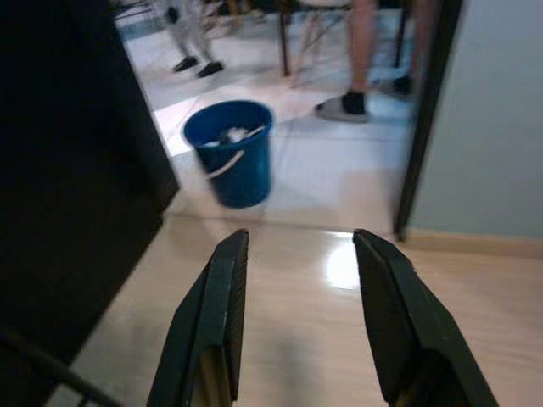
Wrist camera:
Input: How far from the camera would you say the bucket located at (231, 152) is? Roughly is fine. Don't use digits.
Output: nine hundred ninety millimetres
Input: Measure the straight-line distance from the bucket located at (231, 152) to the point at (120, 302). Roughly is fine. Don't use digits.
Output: five hundred twenty-nine millimetres
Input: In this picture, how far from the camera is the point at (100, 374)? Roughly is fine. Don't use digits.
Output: eight hundred thirty-three millimetres
